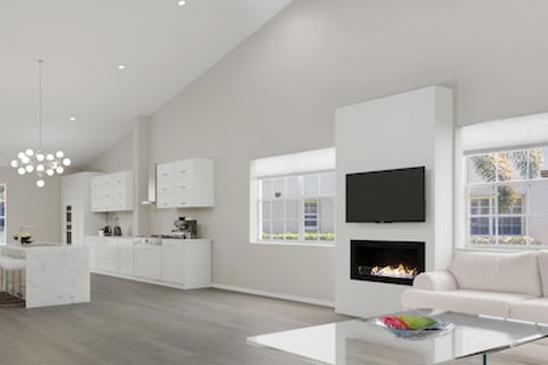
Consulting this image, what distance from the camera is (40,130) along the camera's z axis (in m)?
10.7

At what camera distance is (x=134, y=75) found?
892cm

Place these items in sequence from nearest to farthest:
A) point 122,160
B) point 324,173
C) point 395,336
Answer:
point 395,336 < point 324,173 < point 122,160

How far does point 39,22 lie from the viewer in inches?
275

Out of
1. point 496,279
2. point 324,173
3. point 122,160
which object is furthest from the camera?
point 122,160

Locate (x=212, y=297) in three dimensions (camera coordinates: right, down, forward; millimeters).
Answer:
(-887, 1661, 7751)

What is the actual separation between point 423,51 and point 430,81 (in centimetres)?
34

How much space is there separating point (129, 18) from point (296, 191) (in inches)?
130

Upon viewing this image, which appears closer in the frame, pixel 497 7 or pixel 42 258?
pixel 497 7

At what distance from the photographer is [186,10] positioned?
7.35m

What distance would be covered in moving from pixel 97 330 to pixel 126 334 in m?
0.39

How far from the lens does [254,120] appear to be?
8150mm

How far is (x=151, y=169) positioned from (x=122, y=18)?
371 centimetres

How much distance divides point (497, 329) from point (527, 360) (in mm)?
1307

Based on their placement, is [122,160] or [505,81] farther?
[122,160]

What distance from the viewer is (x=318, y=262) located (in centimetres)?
713

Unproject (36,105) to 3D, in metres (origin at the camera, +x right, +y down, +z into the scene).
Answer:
(-4.25, -1.39, 9.49)

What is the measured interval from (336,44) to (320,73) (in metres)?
0.40

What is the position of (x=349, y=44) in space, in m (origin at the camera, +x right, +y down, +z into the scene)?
(0.91, -1.67, 6.83)

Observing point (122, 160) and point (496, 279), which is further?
point (122, 160)

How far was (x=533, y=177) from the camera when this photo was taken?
222 inches

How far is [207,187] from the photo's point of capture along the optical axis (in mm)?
8842

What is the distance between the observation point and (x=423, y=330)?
3128 mm
